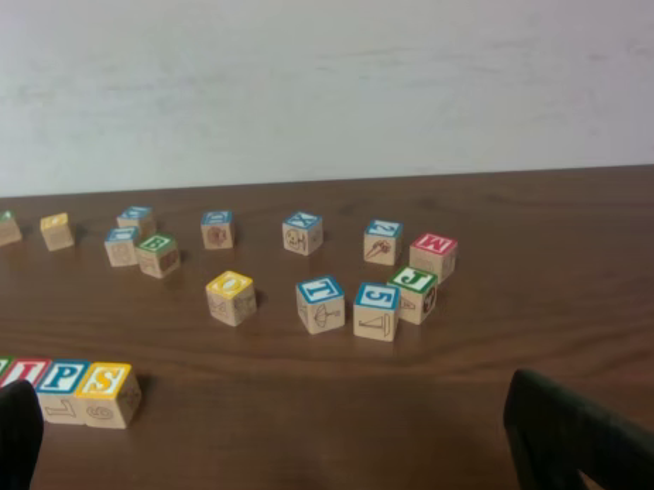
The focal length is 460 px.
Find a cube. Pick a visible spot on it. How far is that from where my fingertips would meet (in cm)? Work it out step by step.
Where the fingertips would meet: at (262, 420), depth ≈ 9.5 cm
Cube: at (109, 396), depth ≈ 28.7 cm
Ahead = object depth - fingertip depth = 28.7 - 9.5 = 19.2 cm
Right of the fingertips ≈ -9.7 cm
Down from the fingertips ≈ 5.6 cm
Distance = √(ahead² + right² + down²) = √(19.2² + (-9.7)² + 5.6²) = 22.2 cm
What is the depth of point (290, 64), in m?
0.55
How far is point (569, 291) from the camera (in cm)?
37.3
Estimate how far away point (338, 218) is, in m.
0.52
